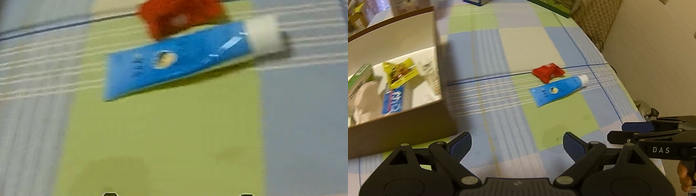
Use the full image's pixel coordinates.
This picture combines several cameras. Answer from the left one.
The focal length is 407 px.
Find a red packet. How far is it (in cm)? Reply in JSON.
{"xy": [183, 7], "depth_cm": 30.8}
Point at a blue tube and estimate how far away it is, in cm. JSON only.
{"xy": [179, 60], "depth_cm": 29.5}
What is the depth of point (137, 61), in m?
0.310
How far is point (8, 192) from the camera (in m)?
0.284
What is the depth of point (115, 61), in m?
0.319
